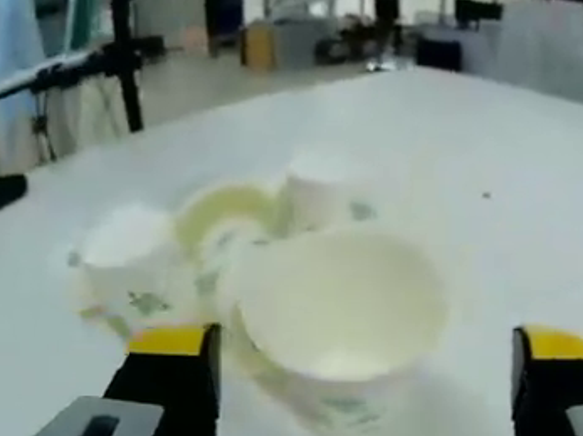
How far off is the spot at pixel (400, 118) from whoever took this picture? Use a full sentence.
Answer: The spot at pixel (400, 118) sits 53 centimeters from the camera.
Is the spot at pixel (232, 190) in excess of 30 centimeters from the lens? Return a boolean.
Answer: false
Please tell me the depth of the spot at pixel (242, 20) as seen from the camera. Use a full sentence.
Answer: In this image, the depth of the spot at pixel (242, 20) is roughly 489 centimeters.
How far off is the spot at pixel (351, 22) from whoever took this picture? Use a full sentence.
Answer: The spot at pixel (351, 22) appears at a camera distance of 450 centimeters.
